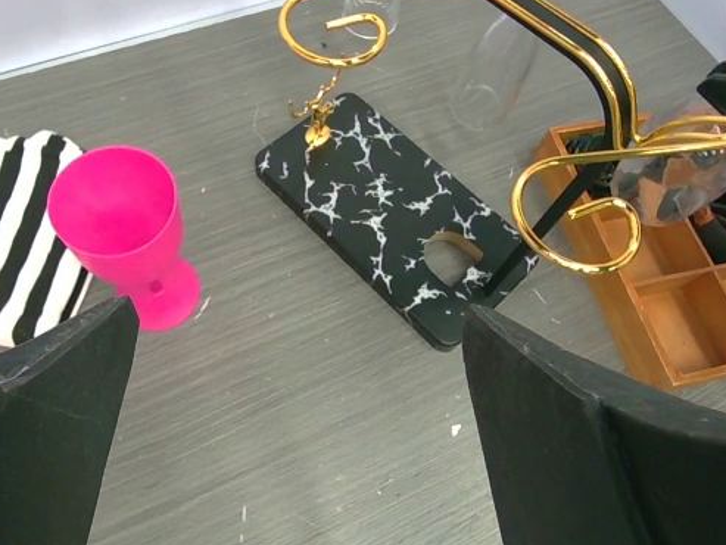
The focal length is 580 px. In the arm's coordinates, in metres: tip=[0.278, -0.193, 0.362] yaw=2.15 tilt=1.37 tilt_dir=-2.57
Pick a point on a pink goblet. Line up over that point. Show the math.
Pink goblet: at (115, 214)
Going straight down, the gripper lands at: (280, 476)
Offset right in the image ≈ -0.130 m
Offset up in the image ≈ 0.171 m
Image right, in the arm's axes = (cos(yaw), sin(yaw)) = (cos(2.15), sin(2.15)) = (-0.547, 0.837)
Image up, in the arm's axes = (-sin(yaw), cos(yaw)) = (-0.837, -0.547)
Move = offset right × image right + offset up × image up = -0.130 × (-0.547, 0.837) + 0.171 × (-0.837, -0.547) = (-0.072, -0.202) m
Target = tip + move = (0.278, -0.193) + (-0.072, -0.202) = (0.206, -0.395) m
Distance to move = √((-0.072)² + (-0.202)²) = 0.214 m
Lined up already (within 0.02 m)? 0.214 ≥ 0.02, so no
